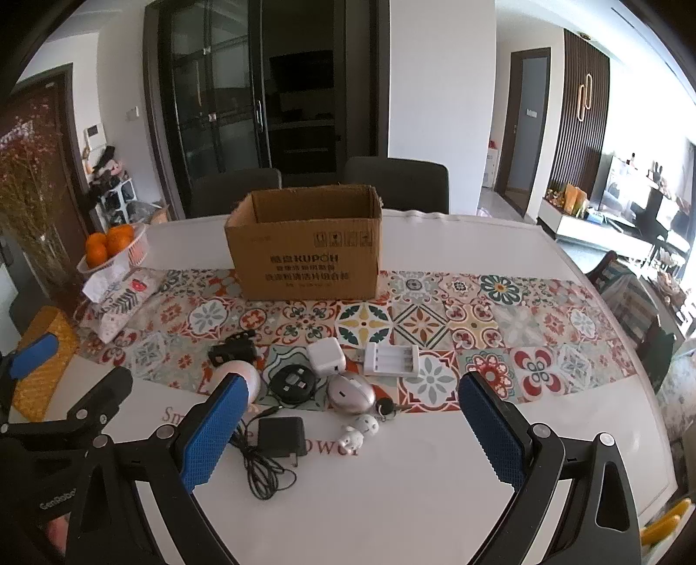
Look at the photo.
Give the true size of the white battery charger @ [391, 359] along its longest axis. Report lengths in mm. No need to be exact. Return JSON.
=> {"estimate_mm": 73}
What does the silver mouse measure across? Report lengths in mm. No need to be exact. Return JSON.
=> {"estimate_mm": 56}
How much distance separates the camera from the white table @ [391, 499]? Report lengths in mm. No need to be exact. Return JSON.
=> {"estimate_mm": 224}
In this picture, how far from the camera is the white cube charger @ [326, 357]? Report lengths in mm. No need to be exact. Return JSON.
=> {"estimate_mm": 334}
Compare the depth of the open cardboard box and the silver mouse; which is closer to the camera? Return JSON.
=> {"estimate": "silver mouse"}
